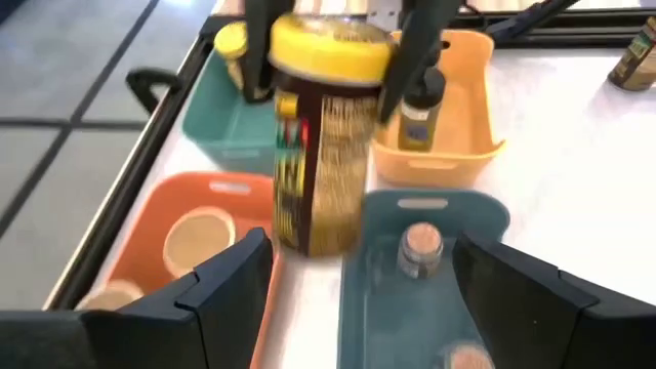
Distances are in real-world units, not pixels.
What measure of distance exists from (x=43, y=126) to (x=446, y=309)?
229.6 centimetres

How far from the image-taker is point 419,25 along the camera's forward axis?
11.3 cm

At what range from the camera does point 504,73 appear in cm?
48.6

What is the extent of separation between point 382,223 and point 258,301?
0.263 m

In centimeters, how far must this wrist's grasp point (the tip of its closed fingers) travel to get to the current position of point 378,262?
25.2

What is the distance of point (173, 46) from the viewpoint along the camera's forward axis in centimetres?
208.3

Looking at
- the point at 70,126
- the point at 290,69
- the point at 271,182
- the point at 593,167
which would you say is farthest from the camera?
the point at 70,126

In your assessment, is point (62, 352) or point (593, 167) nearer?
point (62, 352)

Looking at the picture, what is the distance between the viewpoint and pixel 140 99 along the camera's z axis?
555 millimetres

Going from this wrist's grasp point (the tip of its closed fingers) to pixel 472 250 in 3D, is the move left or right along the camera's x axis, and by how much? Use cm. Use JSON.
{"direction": "right", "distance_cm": 2.9}

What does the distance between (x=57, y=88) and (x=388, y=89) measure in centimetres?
256.5

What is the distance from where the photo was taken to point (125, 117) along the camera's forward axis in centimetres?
177.0

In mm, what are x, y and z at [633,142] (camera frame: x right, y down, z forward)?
(369, -55, 400)

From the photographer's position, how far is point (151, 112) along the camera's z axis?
574mm

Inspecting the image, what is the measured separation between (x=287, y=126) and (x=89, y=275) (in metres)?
0.378

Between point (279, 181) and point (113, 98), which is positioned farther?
point (113, 98)

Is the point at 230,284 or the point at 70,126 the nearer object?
the point at 230,284

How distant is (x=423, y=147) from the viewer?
40.1cm

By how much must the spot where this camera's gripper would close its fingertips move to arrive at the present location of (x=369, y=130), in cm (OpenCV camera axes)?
(0.5, -4.2, 2.3)

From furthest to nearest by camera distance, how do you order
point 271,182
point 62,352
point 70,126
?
point 70,126 → point 271,182 → point 62,352

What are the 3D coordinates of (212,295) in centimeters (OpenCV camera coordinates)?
(-2.3, 2.1, 6.3)

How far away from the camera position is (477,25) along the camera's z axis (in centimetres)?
53.6

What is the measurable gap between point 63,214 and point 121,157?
1.148 ft

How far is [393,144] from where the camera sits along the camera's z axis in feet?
1.420

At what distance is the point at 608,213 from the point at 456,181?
0.167 metres

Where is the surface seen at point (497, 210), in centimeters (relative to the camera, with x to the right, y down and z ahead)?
(15.0, 2.1, 29.7)

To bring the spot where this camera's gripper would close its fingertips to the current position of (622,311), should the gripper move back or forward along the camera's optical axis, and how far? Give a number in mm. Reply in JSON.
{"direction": "back", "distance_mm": 53}
